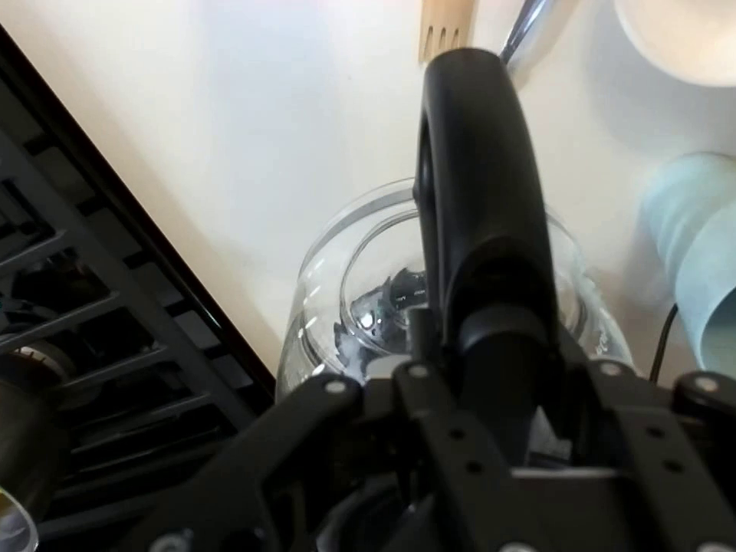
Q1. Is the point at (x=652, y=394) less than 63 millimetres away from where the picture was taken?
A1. No.

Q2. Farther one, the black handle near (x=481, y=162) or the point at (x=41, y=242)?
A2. The point at (x=41, y=242).

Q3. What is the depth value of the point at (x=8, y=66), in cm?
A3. Approx. 32.4 centimetres.

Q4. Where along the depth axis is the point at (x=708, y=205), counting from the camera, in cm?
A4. Approx. 27.2 centimetres.

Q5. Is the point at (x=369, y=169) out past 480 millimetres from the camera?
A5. No.

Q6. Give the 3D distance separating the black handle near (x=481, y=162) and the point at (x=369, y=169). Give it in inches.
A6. Approx. 8.0 inches.

